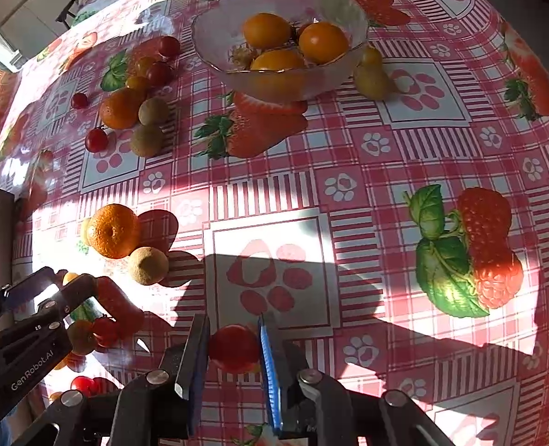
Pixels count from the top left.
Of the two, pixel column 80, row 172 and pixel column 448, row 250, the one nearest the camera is pixel column 448, row 250.
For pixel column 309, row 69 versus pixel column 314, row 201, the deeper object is pixel column 314, row 201.
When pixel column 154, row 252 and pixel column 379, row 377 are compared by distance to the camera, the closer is pixel column 379, row 377.
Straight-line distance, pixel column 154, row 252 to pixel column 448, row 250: 6.9 in.
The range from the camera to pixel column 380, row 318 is 5.6 in.
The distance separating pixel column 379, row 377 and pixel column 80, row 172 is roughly 11.3 in.
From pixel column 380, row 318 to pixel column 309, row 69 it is 5.5 in.
